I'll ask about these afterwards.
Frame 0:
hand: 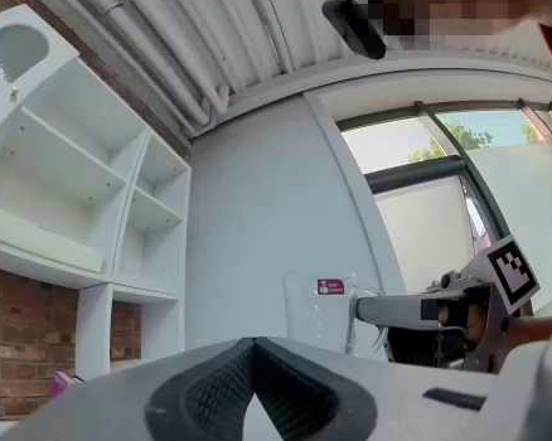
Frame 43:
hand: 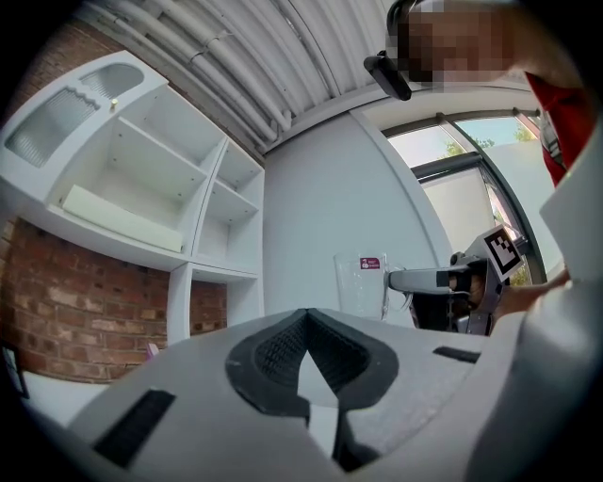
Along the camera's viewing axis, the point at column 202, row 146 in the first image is 1.57 m out.
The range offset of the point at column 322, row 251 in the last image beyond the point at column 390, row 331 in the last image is 0.77 m.
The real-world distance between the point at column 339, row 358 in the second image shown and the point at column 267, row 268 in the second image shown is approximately 0.97 m.
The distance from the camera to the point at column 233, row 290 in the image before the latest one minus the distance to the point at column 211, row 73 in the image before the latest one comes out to -0.46 m.
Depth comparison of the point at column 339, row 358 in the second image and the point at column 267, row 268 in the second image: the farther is the point at column 267, row 268 in the second image.
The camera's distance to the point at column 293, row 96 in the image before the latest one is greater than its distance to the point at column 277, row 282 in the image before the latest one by 0.67 m.
